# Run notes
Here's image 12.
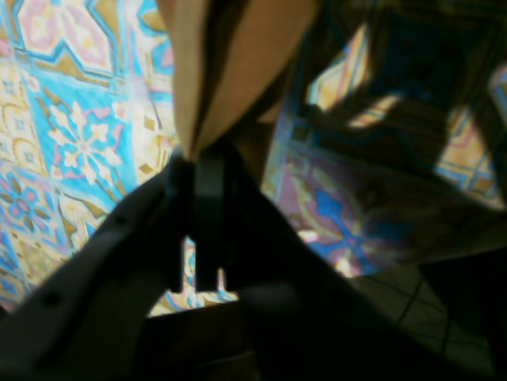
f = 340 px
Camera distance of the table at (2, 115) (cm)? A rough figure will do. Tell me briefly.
Approximately 24 cm.

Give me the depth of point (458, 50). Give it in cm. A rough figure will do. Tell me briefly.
It's about 13 cm away.

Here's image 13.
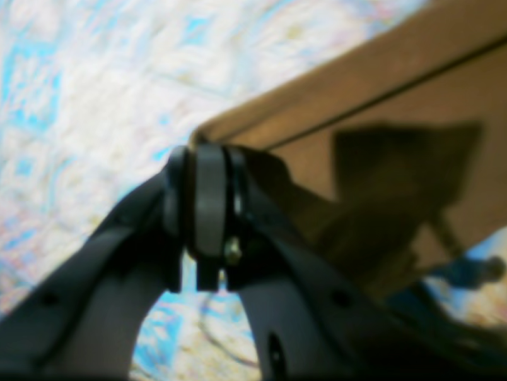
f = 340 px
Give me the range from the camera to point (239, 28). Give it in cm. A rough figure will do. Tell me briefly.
Roughly 25 cm.

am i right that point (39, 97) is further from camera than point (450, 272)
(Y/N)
Y

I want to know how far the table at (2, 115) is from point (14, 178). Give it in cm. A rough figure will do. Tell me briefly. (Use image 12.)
That's roughly 6 cm.

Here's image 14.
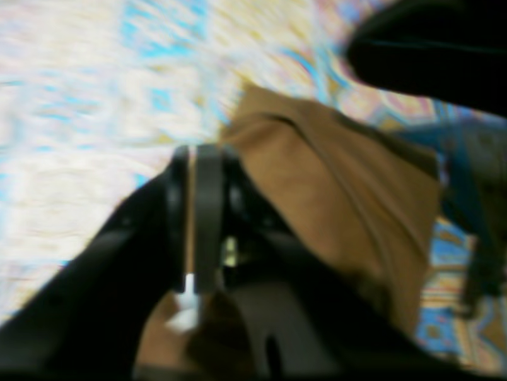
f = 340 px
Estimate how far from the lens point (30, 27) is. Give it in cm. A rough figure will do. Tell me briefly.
The depth is 32 cm.

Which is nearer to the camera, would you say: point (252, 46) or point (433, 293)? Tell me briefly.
Point (433, 293).

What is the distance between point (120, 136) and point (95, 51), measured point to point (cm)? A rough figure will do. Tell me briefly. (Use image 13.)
About 8 cm.

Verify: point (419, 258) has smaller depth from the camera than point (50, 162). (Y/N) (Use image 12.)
Y

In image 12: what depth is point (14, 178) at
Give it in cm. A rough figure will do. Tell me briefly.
27 cm.

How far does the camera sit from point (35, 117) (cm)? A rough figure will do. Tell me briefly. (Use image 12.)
That's 23 cm.

